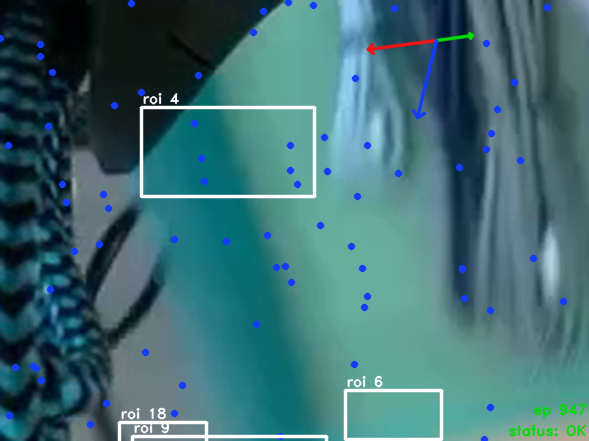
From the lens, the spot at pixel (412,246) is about 0.34 m away.
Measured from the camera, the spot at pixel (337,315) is 0.36 m away.
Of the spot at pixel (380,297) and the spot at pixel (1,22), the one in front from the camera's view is the spot at pixel (1,22).
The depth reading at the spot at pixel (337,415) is 0.36 m.
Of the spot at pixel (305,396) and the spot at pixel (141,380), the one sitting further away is the spot at pixel (141,380).
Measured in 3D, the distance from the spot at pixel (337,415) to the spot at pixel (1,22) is 0.31 m.
